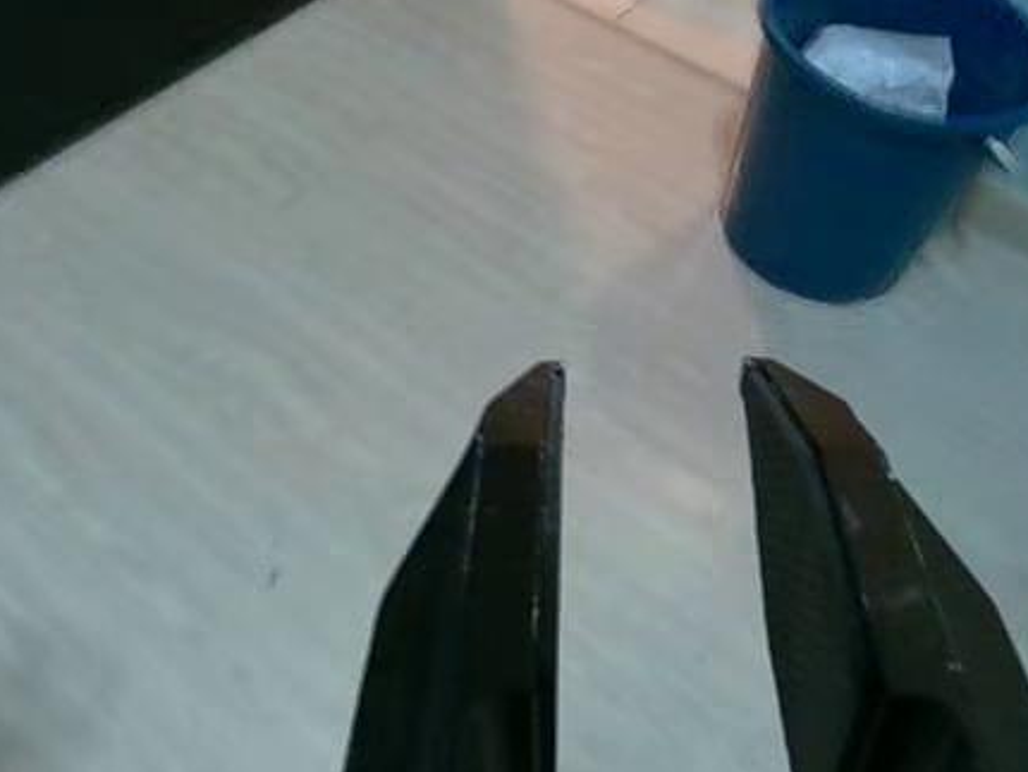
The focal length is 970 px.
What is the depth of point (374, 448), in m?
0.872
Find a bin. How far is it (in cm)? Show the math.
Pixel: (842, 185)
Edges: (763, 33), (954, 199)
Span in the image = sqrt((954 - 763)^2 + (199 - 33)^2) = 253 px
Physical span: about 23.7 cm
Depth = focal length * physical span / span in the image = 970 * 23.7 / 253 = 90.9 cm
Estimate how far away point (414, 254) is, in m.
1.025
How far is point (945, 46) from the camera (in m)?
1.008
